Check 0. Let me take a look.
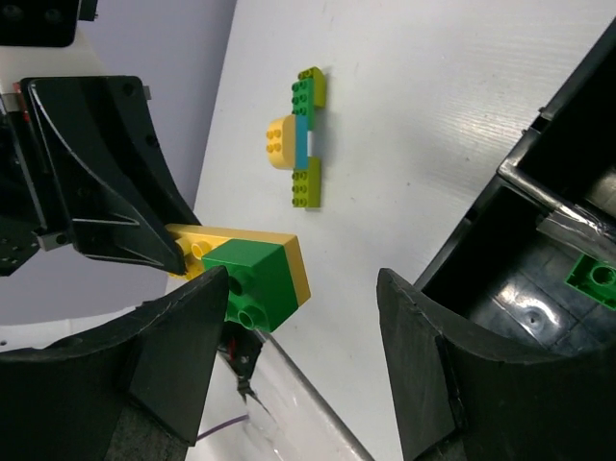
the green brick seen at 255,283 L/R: left
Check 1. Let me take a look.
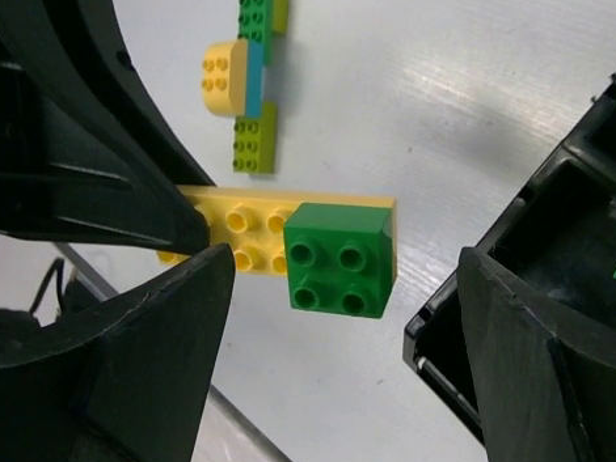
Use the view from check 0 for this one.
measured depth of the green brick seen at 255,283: 146 mm
